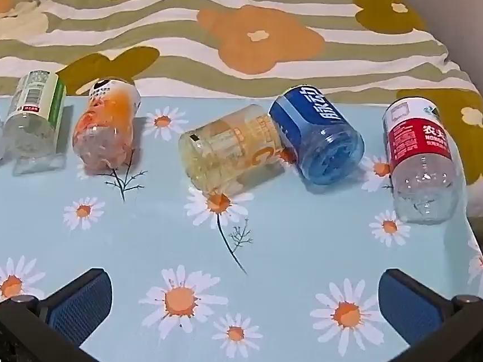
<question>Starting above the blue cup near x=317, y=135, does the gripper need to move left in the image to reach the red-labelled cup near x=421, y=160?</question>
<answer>no</answer>
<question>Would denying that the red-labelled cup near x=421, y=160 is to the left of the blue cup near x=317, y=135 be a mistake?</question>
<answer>no</answer>
